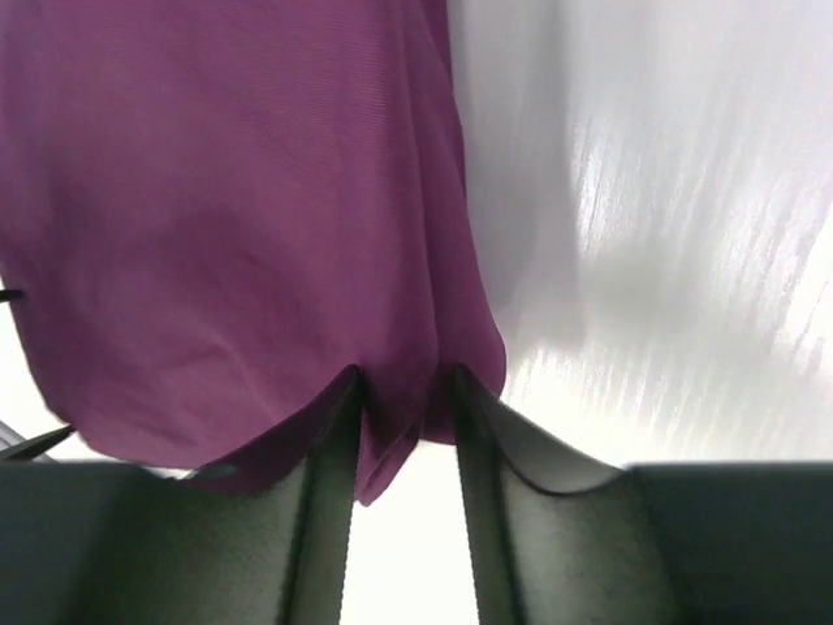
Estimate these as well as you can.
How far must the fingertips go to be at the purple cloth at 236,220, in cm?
9.0
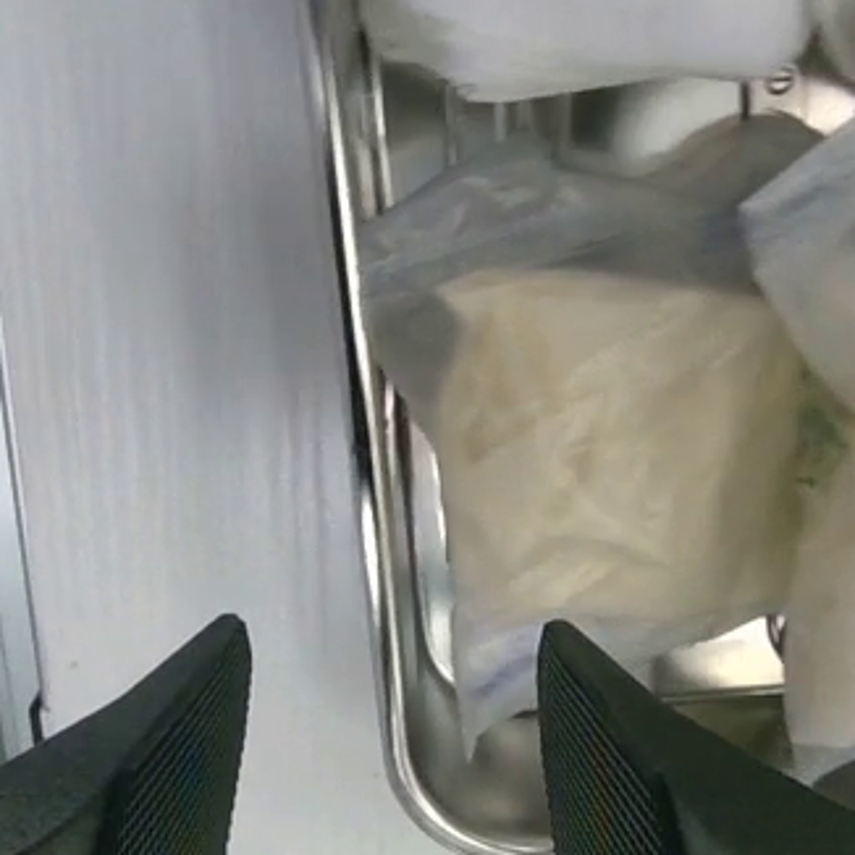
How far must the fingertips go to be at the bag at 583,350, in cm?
5.8
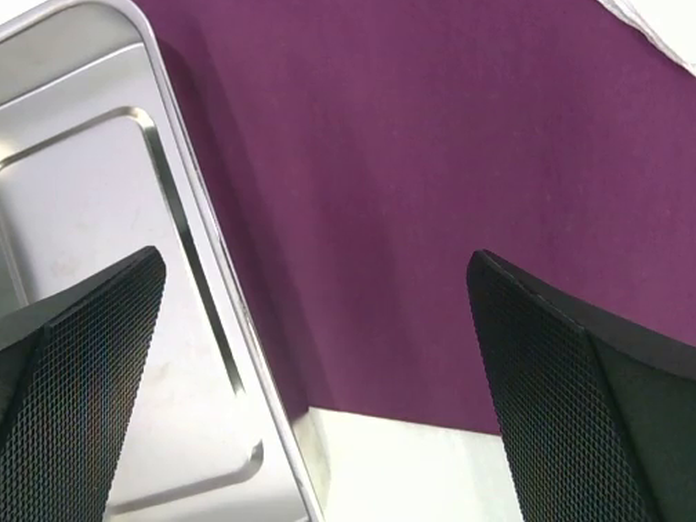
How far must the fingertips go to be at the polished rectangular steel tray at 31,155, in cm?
17.7
